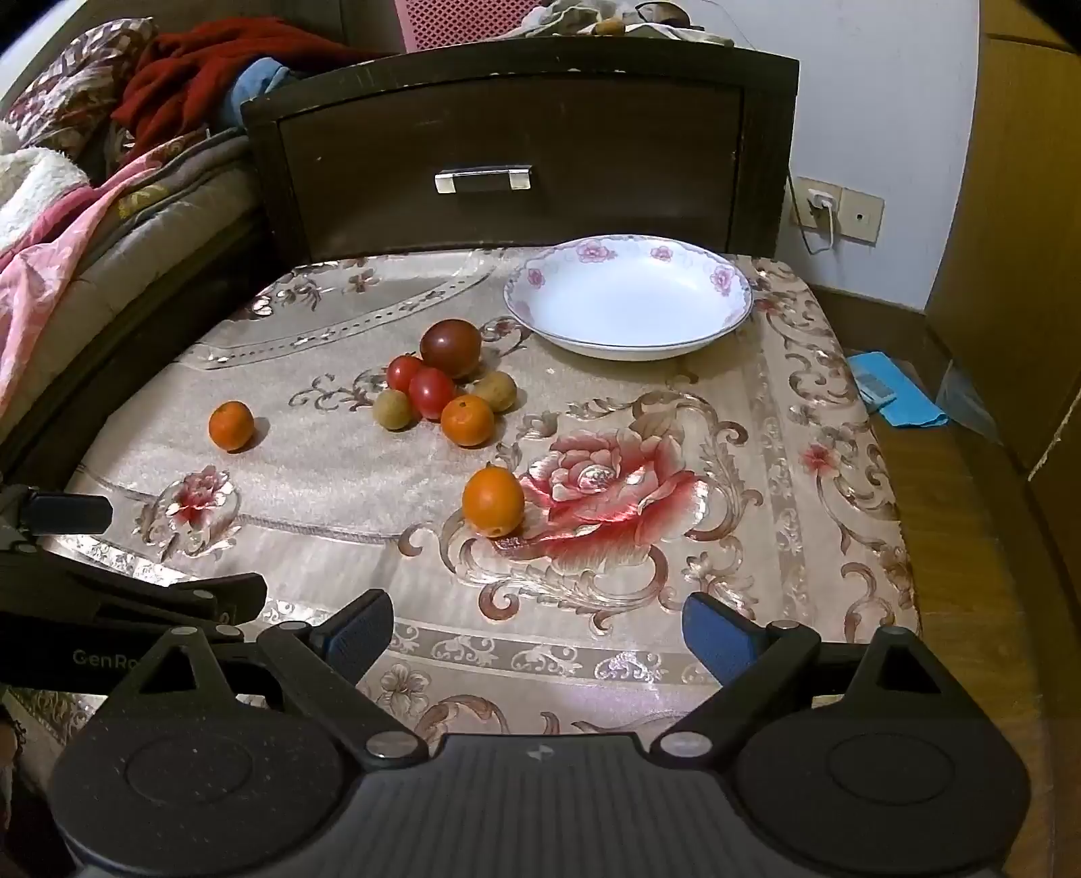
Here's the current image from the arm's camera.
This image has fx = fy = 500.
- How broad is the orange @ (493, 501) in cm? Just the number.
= 3.3
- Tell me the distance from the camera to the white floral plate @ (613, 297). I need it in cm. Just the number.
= 38.0
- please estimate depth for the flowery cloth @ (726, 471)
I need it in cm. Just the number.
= 26.2
